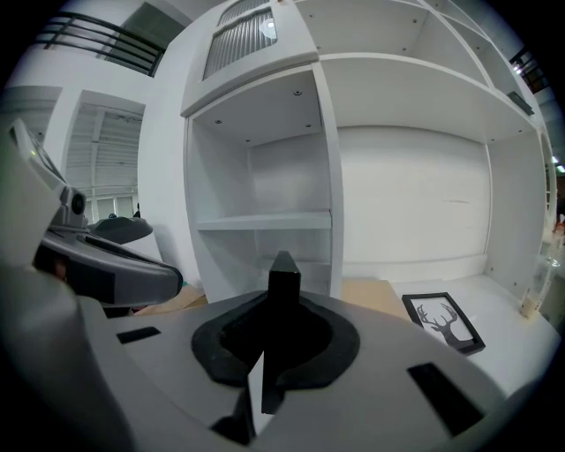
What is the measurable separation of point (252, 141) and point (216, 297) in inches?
17.96

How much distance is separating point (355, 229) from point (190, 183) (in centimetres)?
45.0

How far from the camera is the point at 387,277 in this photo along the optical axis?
1.162 ft

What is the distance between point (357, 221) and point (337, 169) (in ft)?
0.930

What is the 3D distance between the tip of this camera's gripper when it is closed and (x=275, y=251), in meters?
0.369

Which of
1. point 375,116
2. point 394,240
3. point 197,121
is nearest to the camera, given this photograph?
point 197,121

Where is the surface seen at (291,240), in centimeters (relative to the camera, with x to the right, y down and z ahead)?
(3.3, 5.7, 44.7)

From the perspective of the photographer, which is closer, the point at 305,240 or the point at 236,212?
the point at 236,212

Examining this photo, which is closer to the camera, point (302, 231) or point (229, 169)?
point (229, 169)

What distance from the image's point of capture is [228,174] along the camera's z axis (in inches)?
13.40

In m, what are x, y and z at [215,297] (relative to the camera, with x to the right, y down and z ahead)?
(-0.165, 0.183, 0.288)

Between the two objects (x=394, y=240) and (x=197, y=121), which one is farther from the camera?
(x=394, y=240)

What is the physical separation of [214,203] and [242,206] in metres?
0.112

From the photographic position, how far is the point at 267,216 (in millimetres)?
243

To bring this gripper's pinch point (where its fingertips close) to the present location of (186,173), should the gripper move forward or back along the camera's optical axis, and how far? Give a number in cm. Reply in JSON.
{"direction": "forward", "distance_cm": 12.9}

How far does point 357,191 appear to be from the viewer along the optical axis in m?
0.361

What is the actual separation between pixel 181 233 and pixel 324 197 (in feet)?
2.533

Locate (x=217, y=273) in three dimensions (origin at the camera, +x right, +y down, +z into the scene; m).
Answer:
(-0.157, 0.121, 0.297)

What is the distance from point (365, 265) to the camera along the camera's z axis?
38.0 centimetres

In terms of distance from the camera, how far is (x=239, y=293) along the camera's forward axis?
36.8 centimetres

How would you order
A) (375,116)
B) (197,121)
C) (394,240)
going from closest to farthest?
(197,121) → (375,116) → (394,240)

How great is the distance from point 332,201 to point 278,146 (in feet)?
1.130

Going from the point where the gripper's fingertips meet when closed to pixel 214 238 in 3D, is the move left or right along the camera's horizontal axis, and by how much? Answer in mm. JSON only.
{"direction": "left", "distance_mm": 151}

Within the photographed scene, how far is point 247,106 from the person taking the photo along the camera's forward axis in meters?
0.213

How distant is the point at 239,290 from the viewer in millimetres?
369

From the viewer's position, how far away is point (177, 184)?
609mm

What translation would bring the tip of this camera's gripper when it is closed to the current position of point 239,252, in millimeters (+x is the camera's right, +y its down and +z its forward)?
(-119, 32, 278)
